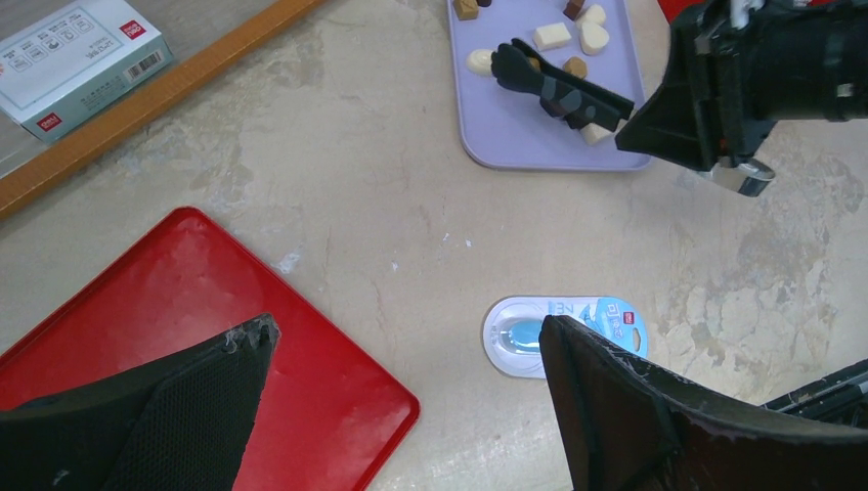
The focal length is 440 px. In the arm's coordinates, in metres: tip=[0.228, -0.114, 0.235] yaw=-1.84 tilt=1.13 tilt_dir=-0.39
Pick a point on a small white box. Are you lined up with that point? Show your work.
Small white box: at (91, 50)
Where the gripper would land if lowered vertically: (363, 355)
Offset right in the picture ≈ -0.204 m
Offset up in the picture ≈ 0.202 m
Picture right, in the arm's axes = (cos(yaw), sin(yaw)) = (cos(-1.84), sin(-1.84)) = (-0.266, -0.964)
Picture up, in the arm's axes = (-sin(yaw), cos(yaw)) = (0.964, -0.266)
Move = offset right · picture right + offset up · picture up = -0.204 · (-0.266, -0.964) + 0.202 · (0.964, -0.266) = (0.249, 0.143) m
New position = tip + move = (0.228, -0.114) + (0.249, 0.143) = (0.477, 0.029) m
Distance to move = √(0.249² + 0.143²) = 0.287 m
Lined up (within 0.02 m)? 0.287 ≥ 0.02, so no
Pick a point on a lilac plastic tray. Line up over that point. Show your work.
Lilac plastic tray: at (514, 138)
Where the gripper would land if lowered vertically: (363, 355)
Offset right in the picture ≈ 0.138 m
Offset up in the picture ≈ 0.210 m
Picture right, in the arm's axes = (cos(yaw), sin(yaw)) = (cos(-1.84), sin(-1.84)) = (-0.266, -0.964)
Picture up, in the arm's axes = (-sin(yaw), cos(yaw)) = (0.964, -0.266)
Move = offset right · picture right + offset up · picture up = 0.138 · (-0.266, -0.964) + 0.210 · (0.964, -0.266) = (0.166, -0.189) m
New position = tip + move = (0.228, -0.114) + (0.166, -0.189) = (0.394, -0.303) m
Distance to move = √(0.166² + (-0.189)²) = 0.252 m
Already lined up (within 0.02 m)? 0.252 ≥ 0.02, so no
